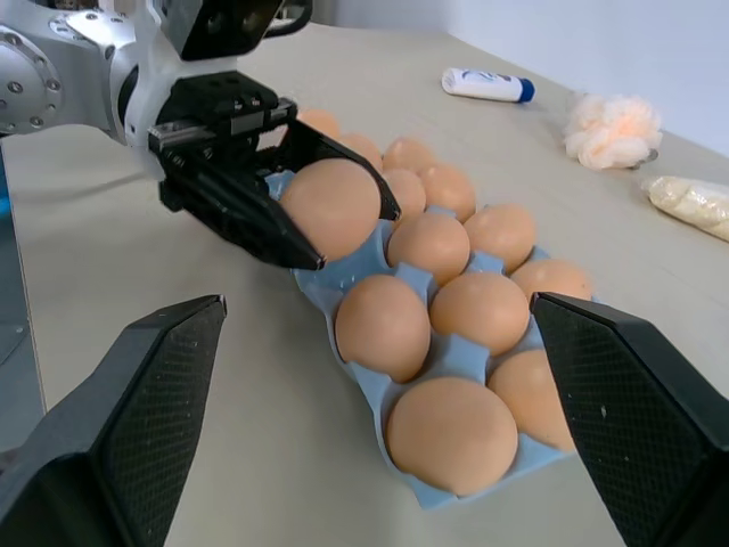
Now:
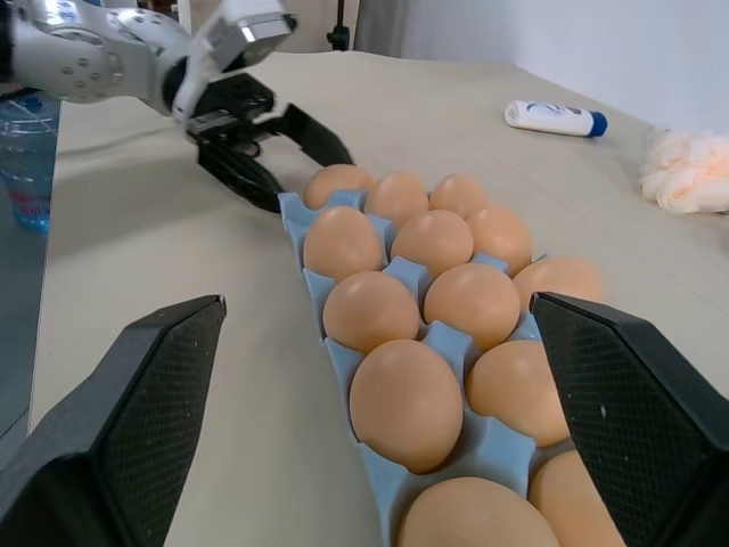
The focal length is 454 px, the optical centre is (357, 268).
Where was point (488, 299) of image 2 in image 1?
[443, 241]
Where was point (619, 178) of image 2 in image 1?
[545, 139]
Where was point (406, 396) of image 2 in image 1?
[384, 321]
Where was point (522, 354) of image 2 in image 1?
[474, 283]
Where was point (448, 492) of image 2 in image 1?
[425, 389]
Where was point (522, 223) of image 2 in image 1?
[466, 179]
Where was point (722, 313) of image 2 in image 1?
[631, 250]
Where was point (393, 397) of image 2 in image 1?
[373, 322]
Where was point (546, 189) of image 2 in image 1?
[483, 151]
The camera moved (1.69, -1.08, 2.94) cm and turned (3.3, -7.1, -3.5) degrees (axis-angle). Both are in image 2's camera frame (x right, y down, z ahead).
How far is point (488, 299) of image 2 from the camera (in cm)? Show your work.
In image 1: (443, 241)
Lens distortion: small
Corrected for the turn = (443, 241) rotated by (-3.3, 7.1, 3.5) degrees = (504, 274)
Shift in y = 274 − 299 = -25 px
Pixels from centre = 274 − 268 = 6 px
Depth = (focal length × move down − pixels from centre × move ahead) ÷ shift = (454 × (-1.08) − 6 × 2.94) ÷ (-25) = (-490.32 − 17.64) ÷ (-25) = -507.96 ÷ (-25) = 20.3 cm
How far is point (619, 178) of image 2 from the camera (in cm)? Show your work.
In image 1: (545, 139)
Lens distortion: small
Corrected for the turn = (545, 139) rotated by (-3.3, 7.1, 3.5) degrees = (619, 174)
Shift in y = 174 − 178 = -4 px, too small to triangulate
Depth by eye ≈ 48.9 cm
